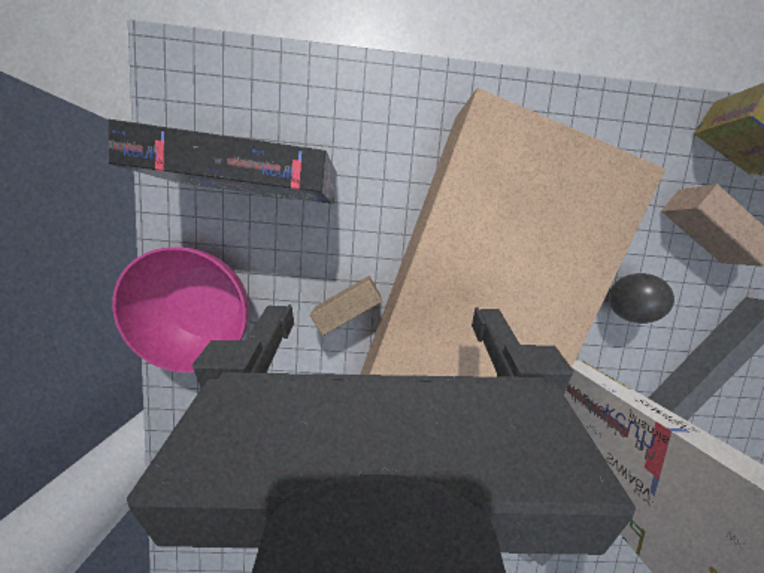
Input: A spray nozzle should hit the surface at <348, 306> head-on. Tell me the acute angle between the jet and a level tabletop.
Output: about 90°
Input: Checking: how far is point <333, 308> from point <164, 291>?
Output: about 13.6 cm
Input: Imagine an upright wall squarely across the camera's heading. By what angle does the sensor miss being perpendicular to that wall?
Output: about 10°
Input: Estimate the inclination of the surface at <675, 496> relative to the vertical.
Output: about 0°
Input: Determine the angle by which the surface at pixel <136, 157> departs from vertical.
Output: about 89°
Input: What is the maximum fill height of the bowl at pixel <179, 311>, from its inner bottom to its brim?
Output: about 3.0 cm
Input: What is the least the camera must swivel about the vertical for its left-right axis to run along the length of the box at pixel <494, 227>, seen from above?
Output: about 70°
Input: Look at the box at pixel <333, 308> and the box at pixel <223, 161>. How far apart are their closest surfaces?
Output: about 6.2 cm
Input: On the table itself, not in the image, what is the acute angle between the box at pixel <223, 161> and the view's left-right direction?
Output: about 7°
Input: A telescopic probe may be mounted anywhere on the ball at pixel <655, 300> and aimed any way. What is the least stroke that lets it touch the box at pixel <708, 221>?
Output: about 5.1 cm
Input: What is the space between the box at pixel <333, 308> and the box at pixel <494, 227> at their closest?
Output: about 0.7 cm
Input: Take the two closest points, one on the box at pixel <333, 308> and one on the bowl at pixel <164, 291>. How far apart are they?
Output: about 4.3 cm
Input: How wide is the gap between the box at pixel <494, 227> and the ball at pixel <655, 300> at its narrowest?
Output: about 3.0 cm
